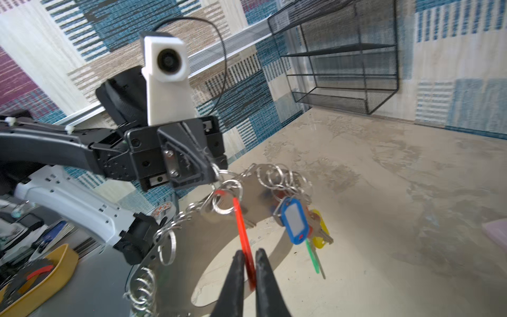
[INFO] offset from gripper axis to the red tag near (x=241, y=227) (mm; count right and up as positive): -4, 3
[INFO] the red tag near (x=241, y=227) distance along gripper axis (mm): 17
